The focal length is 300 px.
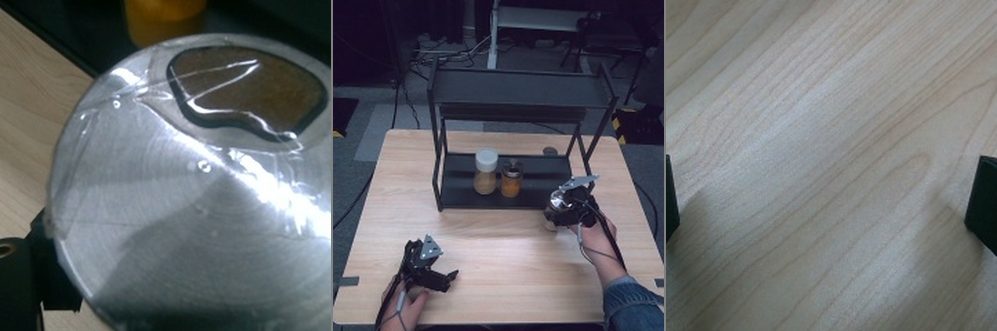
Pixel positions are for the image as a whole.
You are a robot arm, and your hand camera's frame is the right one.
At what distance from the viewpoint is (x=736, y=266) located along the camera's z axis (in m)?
0.10

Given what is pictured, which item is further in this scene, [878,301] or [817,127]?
[817,127]

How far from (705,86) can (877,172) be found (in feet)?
0.27

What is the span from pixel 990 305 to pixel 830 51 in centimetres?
11.7

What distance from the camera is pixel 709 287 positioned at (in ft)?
0.30

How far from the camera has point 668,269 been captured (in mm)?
92

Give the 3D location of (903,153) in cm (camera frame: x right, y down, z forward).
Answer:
(2.8, -0.5, 12.1)

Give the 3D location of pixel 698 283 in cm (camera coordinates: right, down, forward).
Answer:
(-4.3, 3.8, 9.1)

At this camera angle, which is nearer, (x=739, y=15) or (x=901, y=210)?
(x=901, y=210)

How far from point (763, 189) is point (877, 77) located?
7.2 cm

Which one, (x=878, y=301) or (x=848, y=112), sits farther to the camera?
(x=848, y=112)

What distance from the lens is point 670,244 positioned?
3.75 inches

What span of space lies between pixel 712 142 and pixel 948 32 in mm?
125

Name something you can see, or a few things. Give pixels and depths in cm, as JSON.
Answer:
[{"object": "table", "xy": [815, 138], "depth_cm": 11.9}]

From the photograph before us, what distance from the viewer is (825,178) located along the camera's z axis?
112 millimetres

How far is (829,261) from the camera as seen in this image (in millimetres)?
100

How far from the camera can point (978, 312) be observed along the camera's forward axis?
99 millimetres

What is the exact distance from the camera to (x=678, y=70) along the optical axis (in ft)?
0.41
